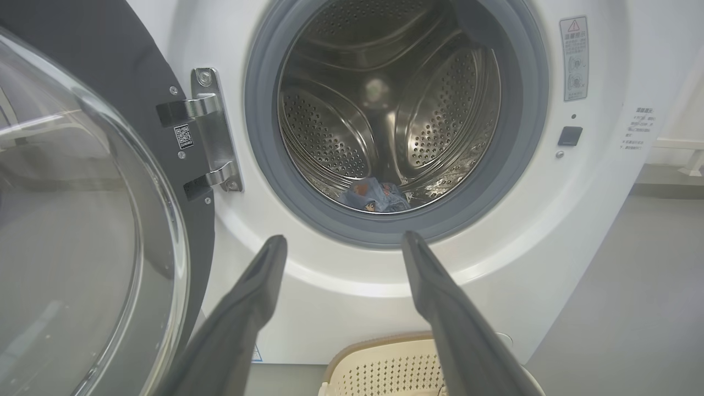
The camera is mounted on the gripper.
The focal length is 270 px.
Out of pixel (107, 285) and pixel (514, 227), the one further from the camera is pixel (514, 227).
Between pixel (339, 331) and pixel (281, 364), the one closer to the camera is pixel (339, 331).
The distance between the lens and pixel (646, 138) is 28.1 cm.
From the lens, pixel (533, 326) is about 44.4 cm away.
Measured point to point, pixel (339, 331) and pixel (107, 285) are 33.4 cm apart.
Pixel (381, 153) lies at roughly 65.1 cm from the camera.
